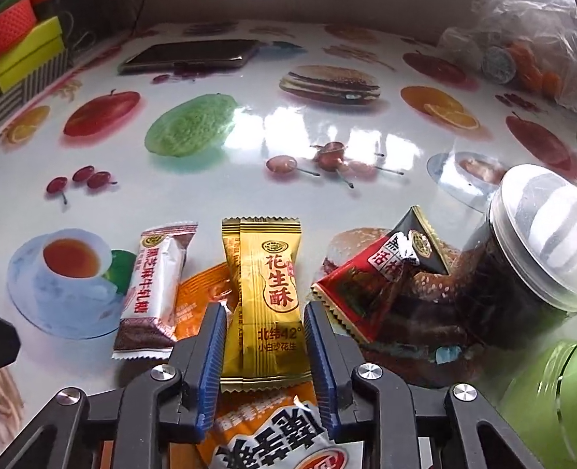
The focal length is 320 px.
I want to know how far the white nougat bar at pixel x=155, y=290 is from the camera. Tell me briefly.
About 12.5 cm from the camera.

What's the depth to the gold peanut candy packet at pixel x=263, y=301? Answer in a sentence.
It's roughly 12.0 cm from the lens.

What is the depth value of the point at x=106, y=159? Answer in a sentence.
The depth is 21.1 cm.

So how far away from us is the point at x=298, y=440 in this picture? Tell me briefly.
About 9.8 cm.

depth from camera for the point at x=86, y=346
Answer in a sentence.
The depth is 12.6 cm.

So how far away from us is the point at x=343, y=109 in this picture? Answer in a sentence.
The depth is 24.4 cm.

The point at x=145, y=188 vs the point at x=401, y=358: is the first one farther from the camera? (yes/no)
Yes

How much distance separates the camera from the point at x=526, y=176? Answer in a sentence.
I'd say 11.0 cm.

